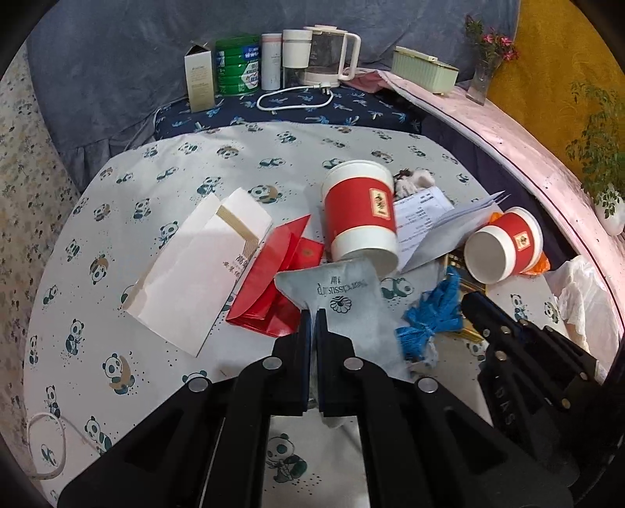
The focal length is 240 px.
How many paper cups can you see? Two
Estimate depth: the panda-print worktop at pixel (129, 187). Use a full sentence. The scene depth at the panda-print worktop at pixel (129, 187) is 252 millimetres.
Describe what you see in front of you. A cluttered round table holds paper cups, a white paper bag or envelope, red packets, a silvery pouch, folded papers and a crumpled blue item. Behind it are a green tin, a clear jug-like appliance with a white handle and other containers, with flowers and a leafy plant off to the right. Black gripper parts reach in from the bottom of the view.
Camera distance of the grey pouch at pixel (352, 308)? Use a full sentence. The grey pouch at pixel (352, 308) lies at roughly 140 millimetres from the camera.
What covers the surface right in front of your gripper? It is covered with a pale cloth printed with pandas.
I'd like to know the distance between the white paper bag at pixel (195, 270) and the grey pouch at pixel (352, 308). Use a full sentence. The grey pouch at pixel (352, 308) lies at a distance from the white paper bag at pixel (195, 270) of about 115 millimetres.
